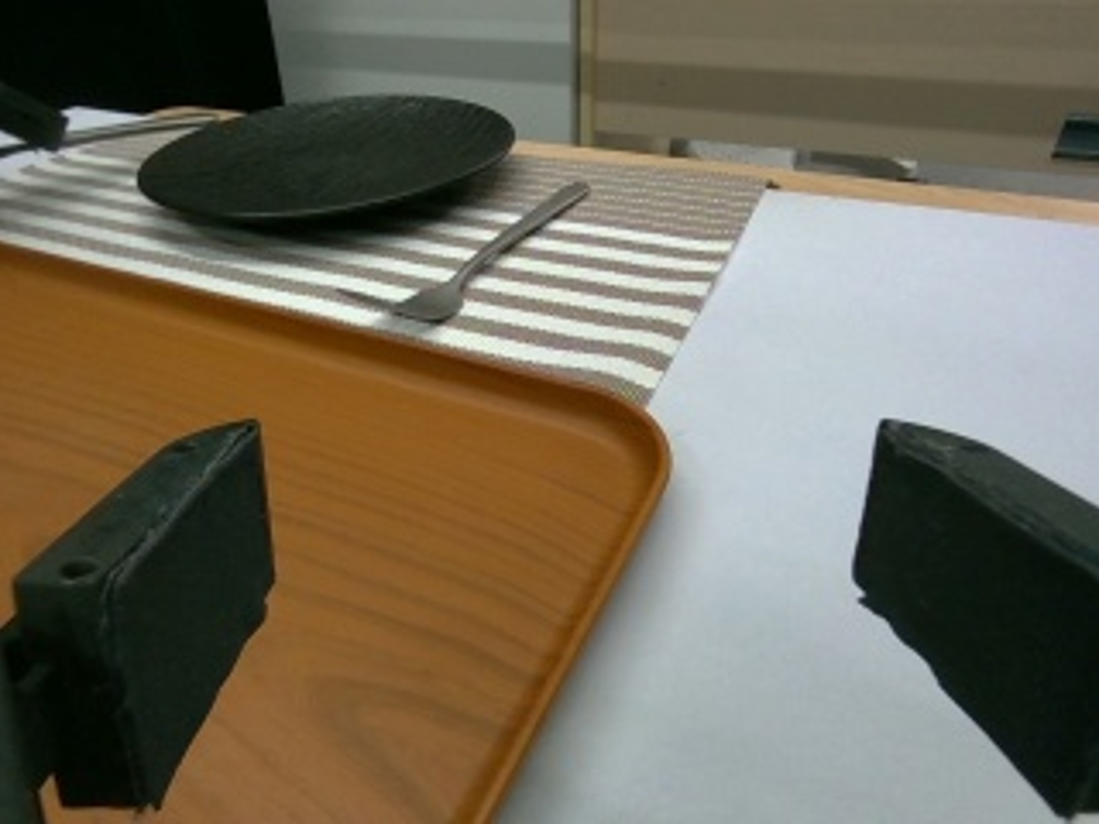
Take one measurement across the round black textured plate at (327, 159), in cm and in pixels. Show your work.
True span ≈ 20.3 cm
Edge pixels: (138, 183), (513, 133)
Span in the image = √((513 − 138)² + (183 − 133)²) = 378 px
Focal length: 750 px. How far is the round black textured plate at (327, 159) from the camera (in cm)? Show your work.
Distance = focal length × true span ÷ span in the image = 750 × 20.3 ÷ 378 = 40.3 cm
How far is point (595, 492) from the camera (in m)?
0.209
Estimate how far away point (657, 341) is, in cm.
27.5
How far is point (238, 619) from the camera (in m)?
0.085
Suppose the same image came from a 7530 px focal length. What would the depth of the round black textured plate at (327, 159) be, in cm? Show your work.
Distance = focal length × true span ÷ span in the image = 7530 × 20.3 ÷ 378 = 404.4 cm
